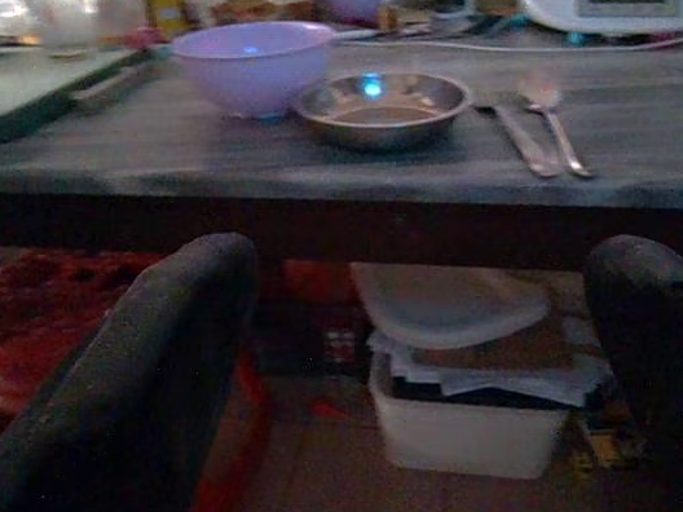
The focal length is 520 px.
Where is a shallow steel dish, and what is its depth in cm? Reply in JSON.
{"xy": [380, 111], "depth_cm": 45.8}
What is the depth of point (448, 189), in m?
0.360
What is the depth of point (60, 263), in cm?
67.8
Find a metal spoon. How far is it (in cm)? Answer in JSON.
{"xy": [542, 97], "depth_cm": 46.2}
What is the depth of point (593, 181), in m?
0.358
